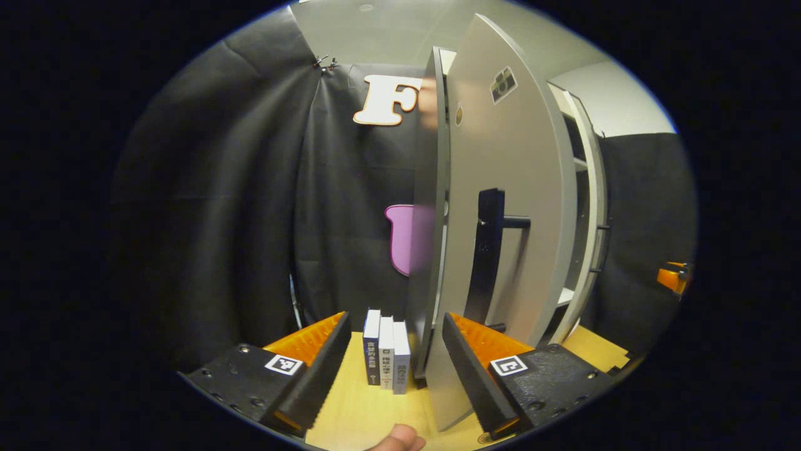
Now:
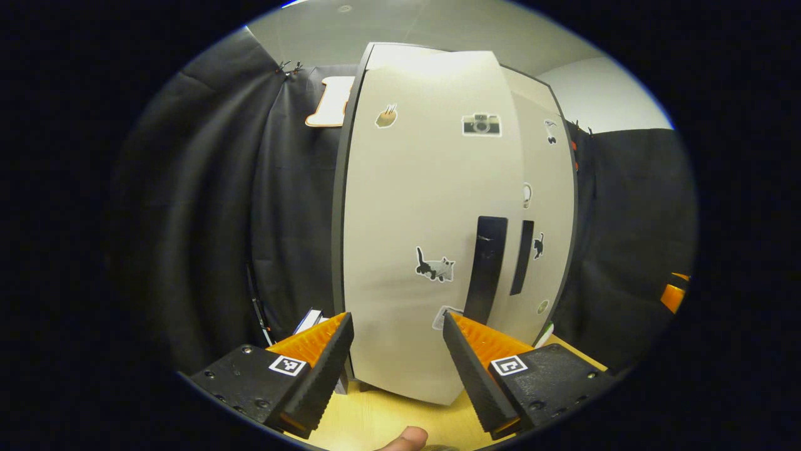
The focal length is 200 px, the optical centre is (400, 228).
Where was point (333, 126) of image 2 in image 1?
[384, 125]
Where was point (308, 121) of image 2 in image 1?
[356, 118]
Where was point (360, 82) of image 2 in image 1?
[442, 86]
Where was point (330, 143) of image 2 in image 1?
[380, 141]
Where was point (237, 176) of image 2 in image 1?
[282, 171]
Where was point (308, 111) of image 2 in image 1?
[353, 108]
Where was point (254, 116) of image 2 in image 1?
[296, 109]
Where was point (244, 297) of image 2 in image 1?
[286, 301]
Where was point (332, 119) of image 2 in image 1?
[382, 117]
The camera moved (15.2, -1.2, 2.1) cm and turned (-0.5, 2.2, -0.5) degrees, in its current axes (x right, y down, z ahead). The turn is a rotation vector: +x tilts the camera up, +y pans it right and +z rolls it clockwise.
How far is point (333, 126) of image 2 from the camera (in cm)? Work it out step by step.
Same point in image 1: (384, 125)
Lens distortion: too large to triangulate
Depth ≈ 58.1 cm
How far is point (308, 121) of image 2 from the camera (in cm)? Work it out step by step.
Same point in image 1: (356, 118)
Lens distortion: too large to triangulate
Depth ≈ 56.2 cm
